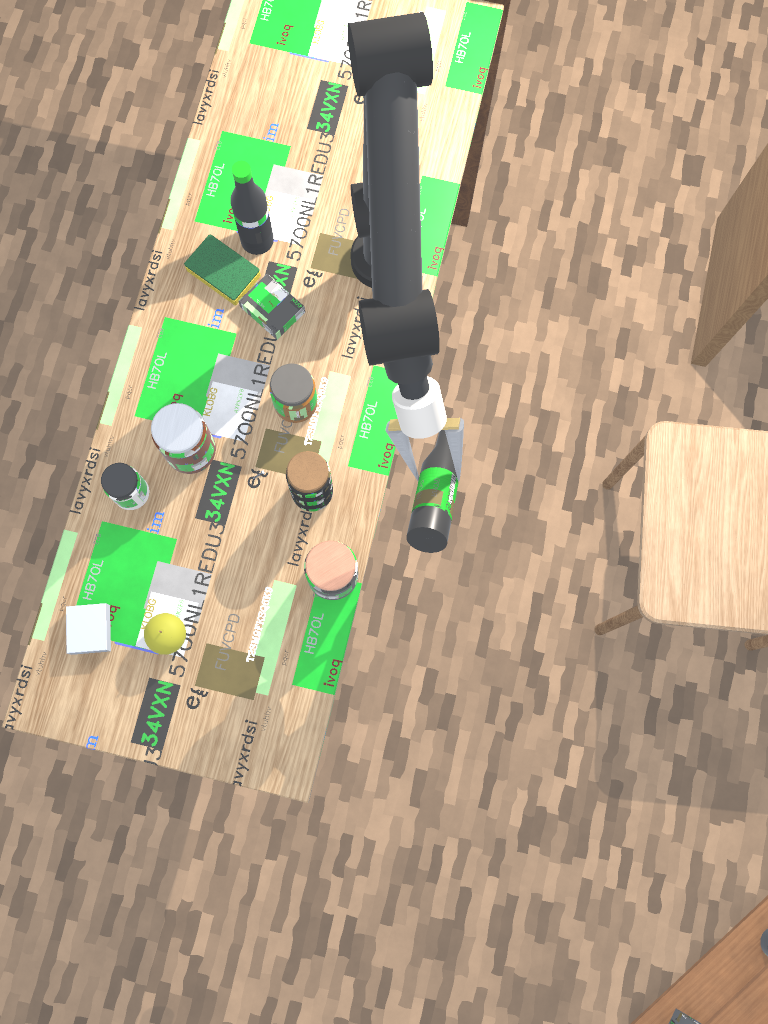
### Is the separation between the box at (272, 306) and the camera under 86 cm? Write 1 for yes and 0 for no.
0

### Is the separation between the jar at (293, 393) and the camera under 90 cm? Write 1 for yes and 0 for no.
0

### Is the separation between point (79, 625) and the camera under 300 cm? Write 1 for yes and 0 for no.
1

